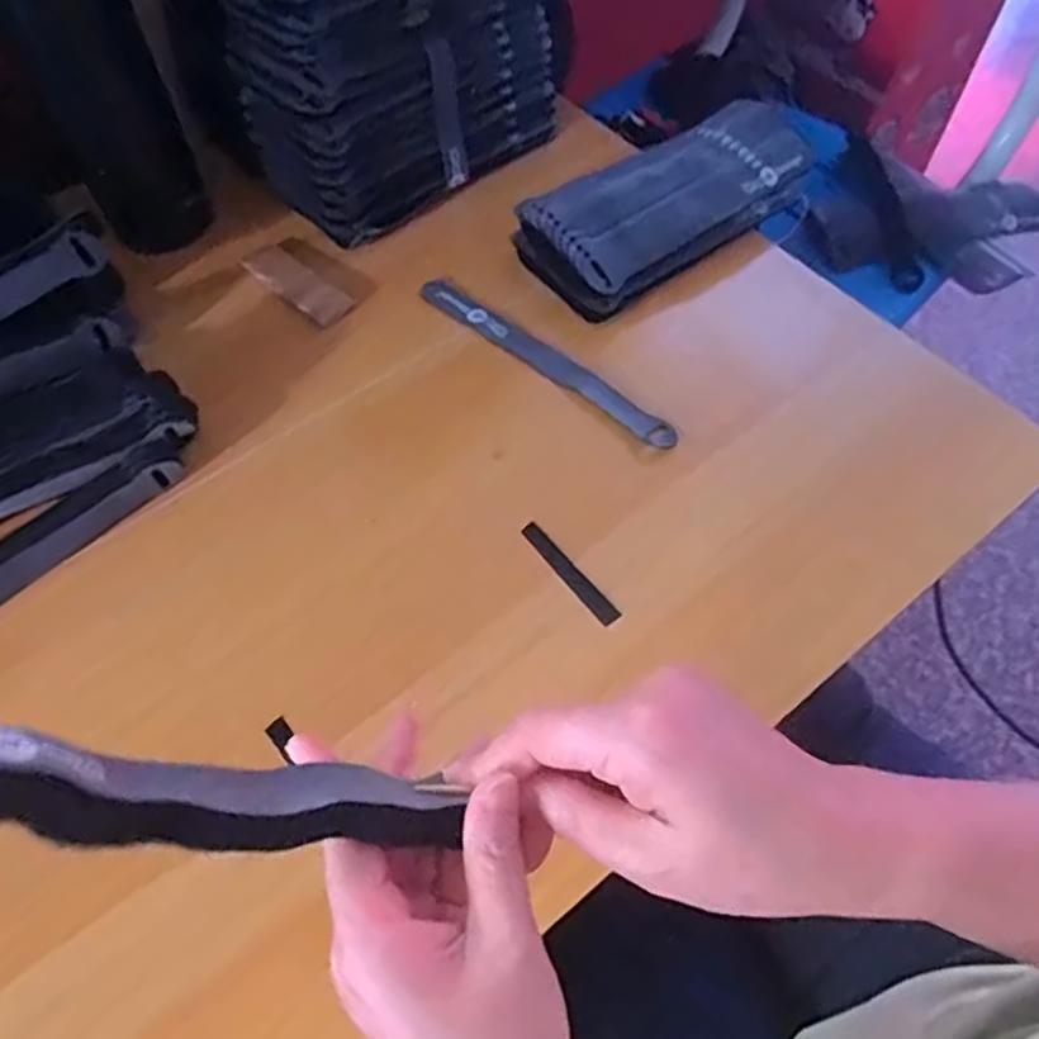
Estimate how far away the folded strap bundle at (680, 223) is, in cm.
54.0
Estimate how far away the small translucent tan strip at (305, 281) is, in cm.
53.8
